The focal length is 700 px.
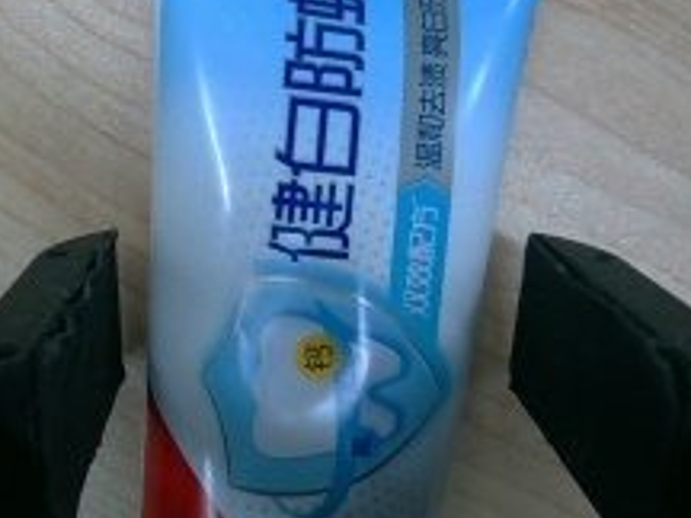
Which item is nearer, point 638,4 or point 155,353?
point 155,353

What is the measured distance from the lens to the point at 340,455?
0.285ft

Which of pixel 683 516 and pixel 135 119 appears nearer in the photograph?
pixel 683 516

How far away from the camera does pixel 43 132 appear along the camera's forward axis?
0.334 ft

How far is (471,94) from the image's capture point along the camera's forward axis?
9.4cm

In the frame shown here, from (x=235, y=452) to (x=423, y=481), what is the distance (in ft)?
0.08

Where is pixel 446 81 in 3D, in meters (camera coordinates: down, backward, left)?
(-0.023, -0.093, -0.013)

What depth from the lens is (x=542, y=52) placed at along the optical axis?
0.11m

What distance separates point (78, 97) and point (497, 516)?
0.310 feet

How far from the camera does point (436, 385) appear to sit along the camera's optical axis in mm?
91

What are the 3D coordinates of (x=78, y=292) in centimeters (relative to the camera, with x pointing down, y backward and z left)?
(0.4, -7.4, 3.0)

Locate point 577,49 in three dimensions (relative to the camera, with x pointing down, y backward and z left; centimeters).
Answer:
(-3.2, -11.0, -3.5)

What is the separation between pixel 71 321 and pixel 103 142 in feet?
0.14

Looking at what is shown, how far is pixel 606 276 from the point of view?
0.274 feet

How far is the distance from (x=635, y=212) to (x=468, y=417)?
41 mm

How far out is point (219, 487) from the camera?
0.281 ft

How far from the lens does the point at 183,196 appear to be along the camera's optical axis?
0.09 m

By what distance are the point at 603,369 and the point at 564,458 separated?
0.048 ft

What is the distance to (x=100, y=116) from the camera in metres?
0.10

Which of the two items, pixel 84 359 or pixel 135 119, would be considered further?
pixel 135 119

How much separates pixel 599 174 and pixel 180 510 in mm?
79
